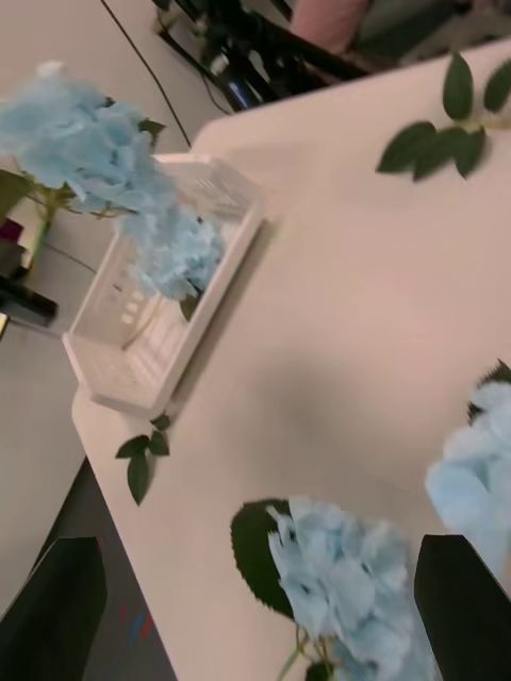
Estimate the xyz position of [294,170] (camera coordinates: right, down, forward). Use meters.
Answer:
(0.063, -0.245, 0.596)

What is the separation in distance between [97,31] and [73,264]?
1.095 metres

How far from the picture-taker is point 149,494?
0.601 meters

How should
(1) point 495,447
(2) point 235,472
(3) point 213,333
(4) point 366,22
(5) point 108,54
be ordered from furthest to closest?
1. (5) point 108,54
2. (4) point 366,22
3. (3) point 213,333
4. (2) point 235,472
5. (1) point 495,447

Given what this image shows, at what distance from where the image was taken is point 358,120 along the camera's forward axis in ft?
1.722

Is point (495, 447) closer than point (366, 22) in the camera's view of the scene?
Yes

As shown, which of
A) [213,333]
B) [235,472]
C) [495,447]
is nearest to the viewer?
[495,447]

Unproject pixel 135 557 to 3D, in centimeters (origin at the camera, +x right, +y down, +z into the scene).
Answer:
(-15.8, 29.8, 57.6)

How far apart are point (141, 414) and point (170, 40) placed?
7.044 feet

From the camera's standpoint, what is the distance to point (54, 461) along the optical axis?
250.9 cm

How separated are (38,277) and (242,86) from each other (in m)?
1.606

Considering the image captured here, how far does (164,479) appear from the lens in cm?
58.4

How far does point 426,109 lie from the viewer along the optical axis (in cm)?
44.4

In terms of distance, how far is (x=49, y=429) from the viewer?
7.987 feet

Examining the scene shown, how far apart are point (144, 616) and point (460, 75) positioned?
1958 millimetres

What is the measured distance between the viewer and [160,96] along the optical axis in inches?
85.05

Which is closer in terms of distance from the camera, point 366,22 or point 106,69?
point 366,22

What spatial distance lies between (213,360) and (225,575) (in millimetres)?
269

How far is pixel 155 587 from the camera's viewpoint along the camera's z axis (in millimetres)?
518

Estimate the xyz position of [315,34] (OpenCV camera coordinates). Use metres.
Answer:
(0.190, -0.889, 1.195)

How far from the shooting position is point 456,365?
33.0 centimetres

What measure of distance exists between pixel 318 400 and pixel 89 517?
7.589ft
